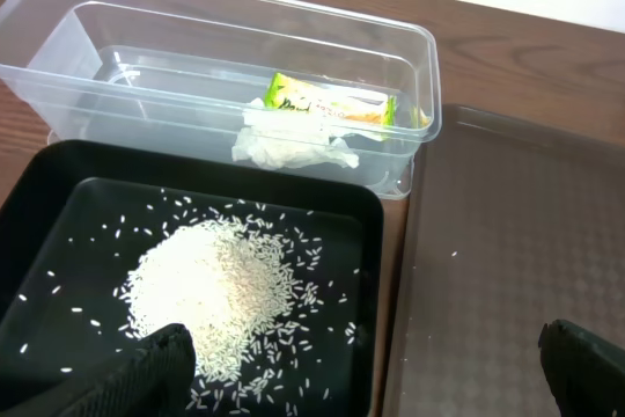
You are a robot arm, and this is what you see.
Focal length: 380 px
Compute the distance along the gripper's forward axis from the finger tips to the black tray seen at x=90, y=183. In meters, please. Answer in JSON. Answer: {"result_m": 0.225}
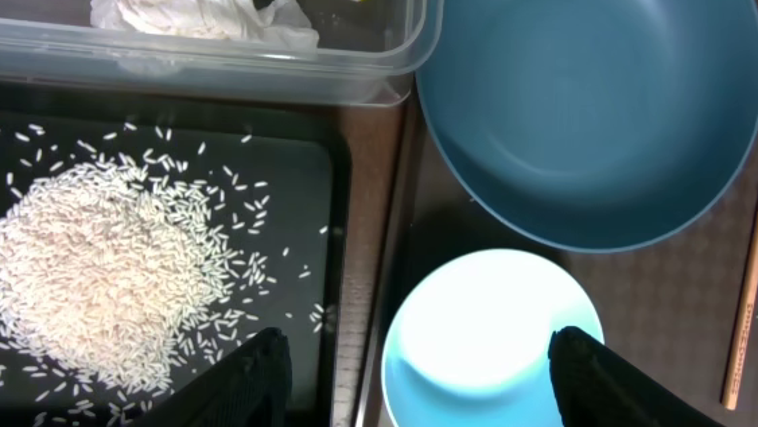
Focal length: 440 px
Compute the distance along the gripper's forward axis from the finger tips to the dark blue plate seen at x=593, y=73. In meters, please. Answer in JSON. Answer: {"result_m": 0.217}
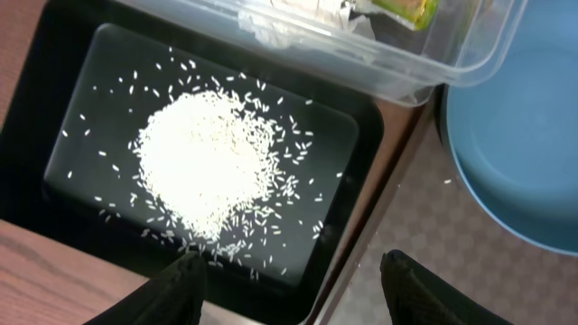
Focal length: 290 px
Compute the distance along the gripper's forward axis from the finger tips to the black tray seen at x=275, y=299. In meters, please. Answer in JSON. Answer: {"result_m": 0.107}
